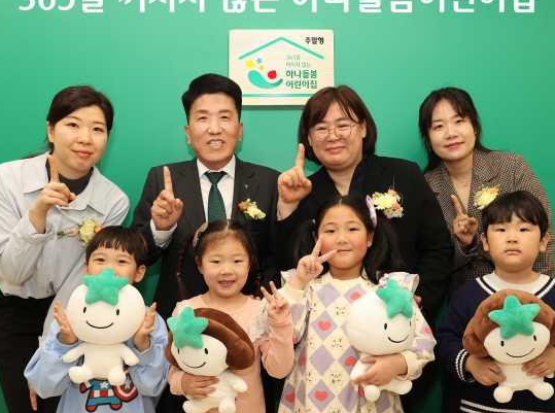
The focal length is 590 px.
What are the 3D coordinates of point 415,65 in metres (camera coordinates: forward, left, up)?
(3.23, -0.76, 0.78)

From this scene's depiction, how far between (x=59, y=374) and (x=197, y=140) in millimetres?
1173

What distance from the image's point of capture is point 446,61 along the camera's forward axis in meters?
3.23

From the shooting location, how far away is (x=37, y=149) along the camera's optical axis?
10.6ft

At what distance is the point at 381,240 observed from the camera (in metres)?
2.42

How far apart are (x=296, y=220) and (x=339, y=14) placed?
1.33 meters

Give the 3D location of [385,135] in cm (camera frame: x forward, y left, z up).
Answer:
(326, -60, 39)

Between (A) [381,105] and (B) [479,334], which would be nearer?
(B) [479,334]

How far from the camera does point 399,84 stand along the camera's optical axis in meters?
3.23

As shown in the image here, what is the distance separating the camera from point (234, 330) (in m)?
2.06

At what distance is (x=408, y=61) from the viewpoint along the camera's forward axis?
10.6ft

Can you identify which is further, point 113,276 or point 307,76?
point 307,76

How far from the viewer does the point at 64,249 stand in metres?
2.57

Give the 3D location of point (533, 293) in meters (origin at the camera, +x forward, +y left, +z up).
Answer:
(2.30, -1.00, -0.34)

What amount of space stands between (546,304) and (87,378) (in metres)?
1.69

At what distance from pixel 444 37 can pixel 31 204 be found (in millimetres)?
2298

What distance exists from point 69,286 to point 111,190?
19.6 inches

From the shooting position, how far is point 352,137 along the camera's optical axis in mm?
2614

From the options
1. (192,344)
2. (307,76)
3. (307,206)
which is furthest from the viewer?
(307,76)

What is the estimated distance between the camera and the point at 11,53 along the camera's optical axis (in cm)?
322

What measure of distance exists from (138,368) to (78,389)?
242mm

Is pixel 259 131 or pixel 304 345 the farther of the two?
pixel 259 131

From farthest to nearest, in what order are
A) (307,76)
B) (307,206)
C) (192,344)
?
(307,76) → (307,206) → (192,344)
